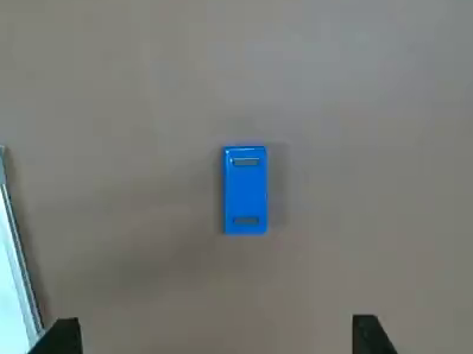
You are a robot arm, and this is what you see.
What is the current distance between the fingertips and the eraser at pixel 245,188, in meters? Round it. Estimated at 0.40 m.
